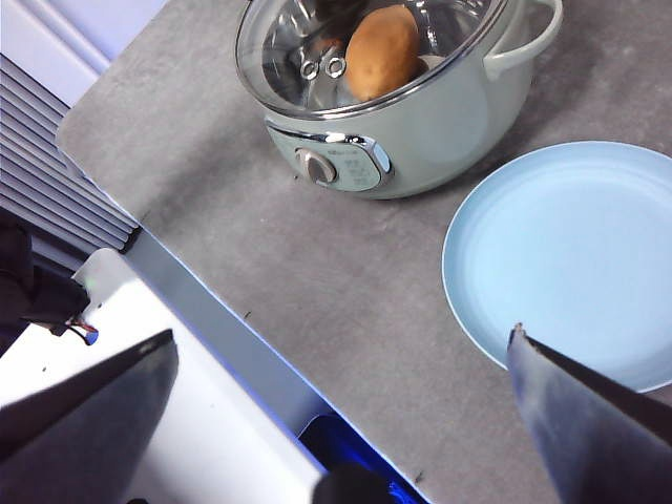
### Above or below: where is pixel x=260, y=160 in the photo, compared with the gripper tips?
Pixel x=260, y=160 appears above the gripper tips in the photo.

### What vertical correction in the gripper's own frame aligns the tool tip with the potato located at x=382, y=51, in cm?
Move 8 cm up.

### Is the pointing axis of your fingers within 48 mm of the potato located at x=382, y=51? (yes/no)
No

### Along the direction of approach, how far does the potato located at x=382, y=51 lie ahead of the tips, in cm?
32 cm ahead.

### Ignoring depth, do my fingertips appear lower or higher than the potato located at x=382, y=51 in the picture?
In the picture, the fingertips appear lower than the potato located at x=382, y=51.

